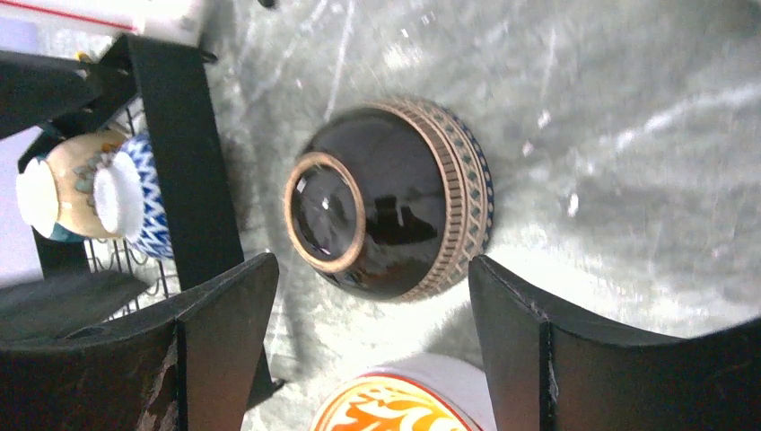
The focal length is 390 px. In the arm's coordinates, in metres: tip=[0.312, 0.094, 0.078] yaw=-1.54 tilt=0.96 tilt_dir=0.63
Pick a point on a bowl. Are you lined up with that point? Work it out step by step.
Bowl: pixel (396, 202)
Where the gripper would land if lowered vertically: (408, 252)
Offset right in the image ≈ -0.002 m
Offset up in the image ≈ 0.021 m
Image right, in the arm's axes = (cos(yaw), sin(yaw)) = (cos(-1.54), sin(-1.54)) = (0.031, -1.000)
Image up, in the arm's axes = (-sin(yaw), cos(yaw)) = (1.000, 0.031)
Move = offset right × image right + offset up × image up = -0.002 × (0.031, -1.000) + 0.021 × (1.000, 0.031) = (0.021, 0.003) m
New position = tip + move = (0.312, 0.094) + (0.021, 0.003) = (0.333, 0.097) m
Distance to move = √(0.021² + 0.003²) = 0.021 m
Lined up (within 0.02 m)? 0.021 ≥ 0.02, so no
